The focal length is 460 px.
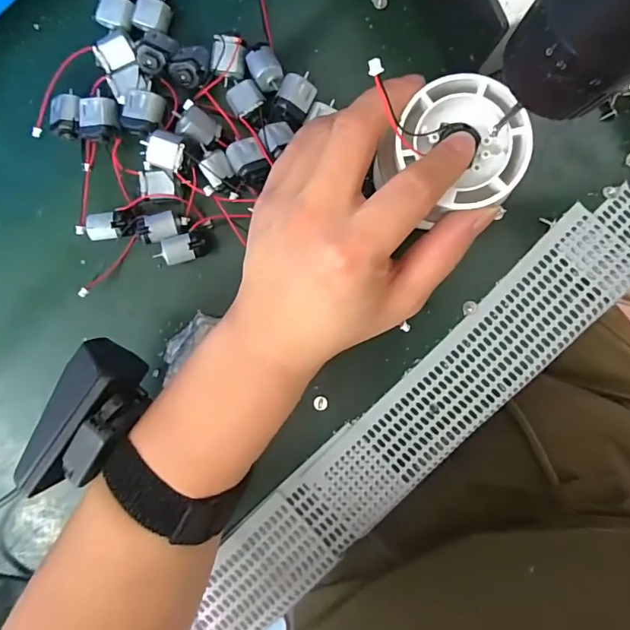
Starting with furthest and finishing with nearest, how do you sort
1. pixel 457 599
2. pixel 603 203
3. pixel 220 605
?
pixel 220 605 > pixel 603 203 > pixel 457 599

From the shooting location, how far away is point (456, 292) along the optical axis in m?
0.268

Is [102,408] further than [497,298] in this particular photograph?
No

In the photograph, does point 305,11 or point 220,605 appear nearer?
point 305,11

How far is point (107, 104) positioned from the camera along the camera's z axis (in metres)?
0.250

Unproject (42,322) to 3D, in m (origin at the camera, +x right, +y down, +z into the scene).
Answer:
(-0.170, 0.002, 0.303)

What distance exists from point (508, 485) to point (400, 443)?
0.259 feet

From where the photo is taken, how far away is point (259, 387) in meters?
0.205

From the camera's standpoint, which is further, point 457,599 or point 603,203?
point 603,203

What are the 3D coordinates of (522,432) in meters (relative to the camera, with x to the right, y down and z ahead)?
(0.136, 0.075, 0.311)

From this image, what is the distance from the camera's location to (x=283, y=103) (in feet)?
0.787

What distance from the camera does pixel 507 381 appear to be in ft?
0.886

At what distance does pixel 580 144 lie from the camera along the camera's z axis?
0.808 feet

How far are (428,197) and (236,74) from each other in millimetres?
156

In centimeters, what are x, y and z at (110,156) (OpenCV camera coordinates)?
(-12.0, -9.4, 26.8)

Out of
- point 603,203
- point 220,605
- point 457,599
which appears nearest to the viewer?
point 457,599

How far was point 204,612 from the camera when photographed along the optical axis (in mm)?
307

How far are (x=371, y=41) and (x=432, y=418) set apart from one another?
0.223 metres

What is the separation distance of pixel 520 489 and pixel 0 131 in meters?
0.385

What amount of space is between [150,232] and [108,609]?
17.5 centimetres

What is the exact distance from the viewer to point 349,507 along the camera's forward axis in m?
0.291

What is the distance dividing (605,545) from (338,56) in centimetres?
27.2

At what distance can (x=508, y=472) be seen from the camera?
30.4 cm
